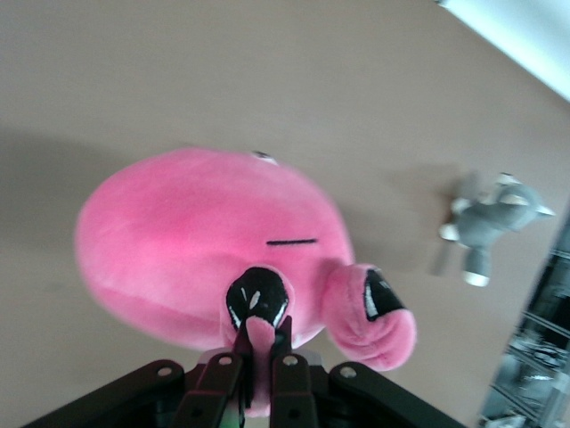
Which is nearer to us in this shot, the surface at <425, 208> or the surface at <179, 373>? Looks like the surface at <179, 373>.
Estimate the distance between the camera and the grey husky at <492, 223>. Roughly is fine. Its depth is about 77 cm.
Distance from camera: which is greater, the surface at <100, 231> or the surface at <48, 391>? The surface at <48, 391> is further away.
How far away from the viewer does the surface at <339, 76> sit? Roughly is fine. Close to 64 cm.
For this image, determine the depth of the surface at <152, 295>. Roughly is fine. The camera is 17 cm from the surface at <152, 295>.
